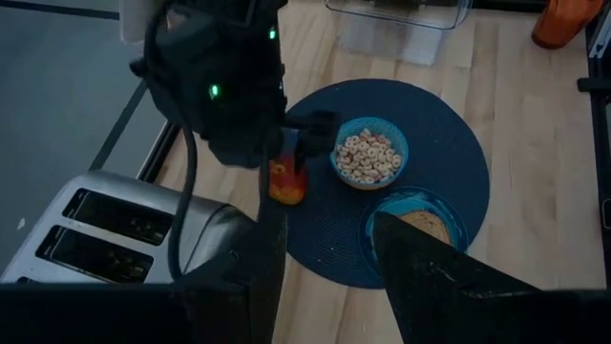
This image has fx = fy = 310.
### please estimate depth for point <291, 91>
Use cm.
62.4 cm

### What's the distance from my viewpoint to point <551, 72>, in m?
0.567 m

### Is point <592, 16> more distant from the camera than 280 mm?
Yes

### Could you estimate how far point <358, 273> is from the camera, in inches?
18.1 in

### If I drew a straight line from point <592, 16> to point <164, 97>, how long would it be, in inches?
27.2 in

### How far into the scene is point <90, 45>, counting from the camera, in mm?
2136 mm

